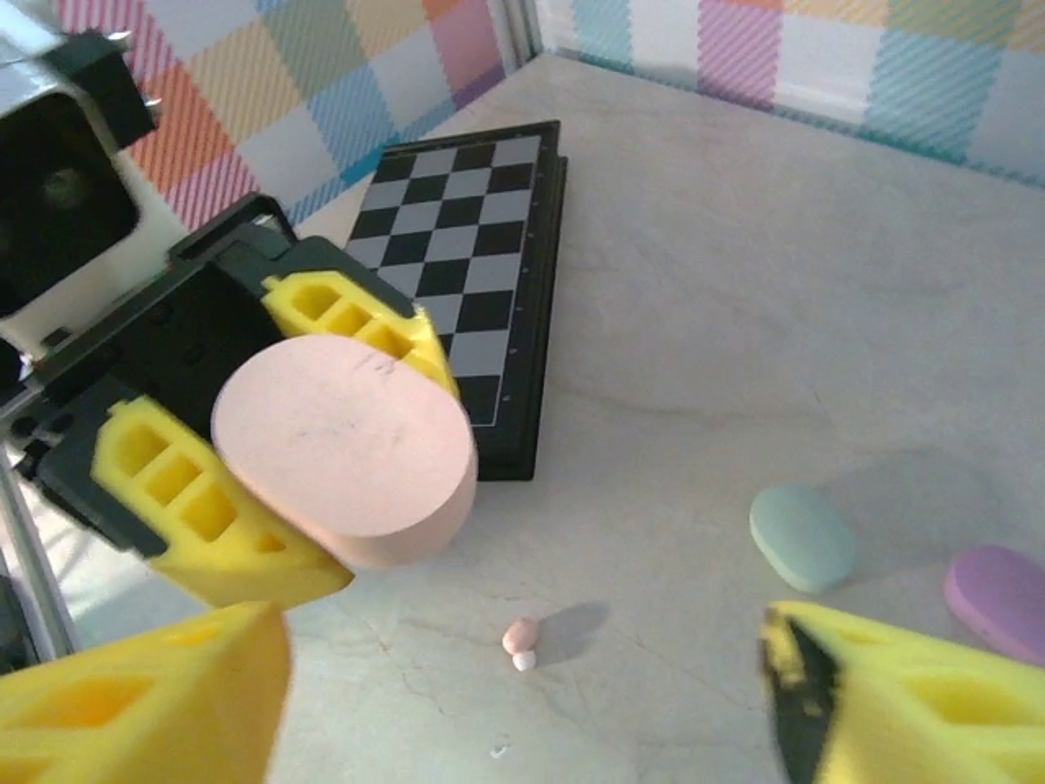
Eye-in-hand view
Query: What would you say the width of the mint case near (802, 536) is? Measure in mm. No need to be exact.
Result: 58
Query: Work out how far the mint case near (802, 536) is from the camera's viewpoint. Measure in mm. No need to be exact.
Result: 335
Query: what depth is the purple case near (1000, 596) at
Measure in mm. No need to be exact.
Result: 297
